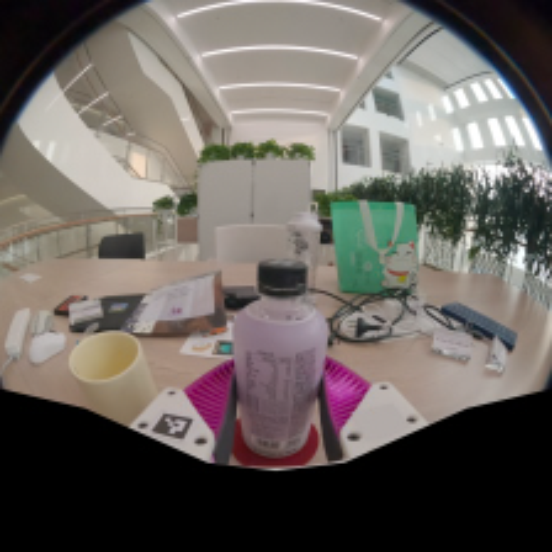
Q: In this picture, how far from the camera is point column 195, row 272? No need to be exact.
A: 76 centimetres from the camera.
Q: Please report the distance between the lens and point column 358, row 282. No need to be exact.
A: It's roughly 58 centimetres from the lens.
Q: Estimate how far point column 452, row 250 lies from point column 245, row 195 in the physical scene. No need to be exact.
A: About 314 centimetres, straight-line.
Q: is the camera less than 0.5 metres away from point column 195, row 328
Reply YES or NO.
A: YES
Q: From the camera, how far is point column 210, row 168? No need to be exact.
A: I'd estimate 268 centimetres.
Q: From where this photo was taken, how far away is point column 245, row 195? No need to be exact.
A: Roughly 280 centimetres.
